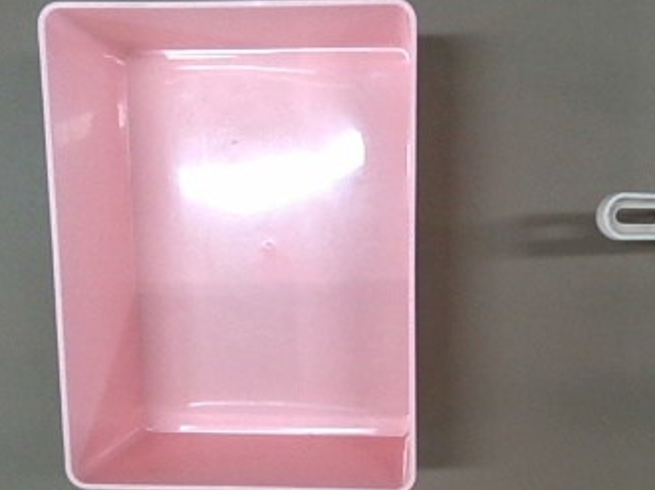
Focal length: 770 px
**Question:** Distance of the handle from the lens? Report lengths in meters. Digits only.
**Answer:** 0.587

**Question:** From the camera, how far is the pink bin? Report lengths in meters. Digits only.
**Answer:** 0.589

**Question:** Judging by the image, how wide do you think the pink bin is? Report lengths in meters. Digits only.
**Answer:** 0.252

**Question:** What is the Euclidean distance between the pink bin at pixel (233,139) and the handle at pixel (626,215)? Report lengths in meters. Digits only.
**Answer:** 0.306

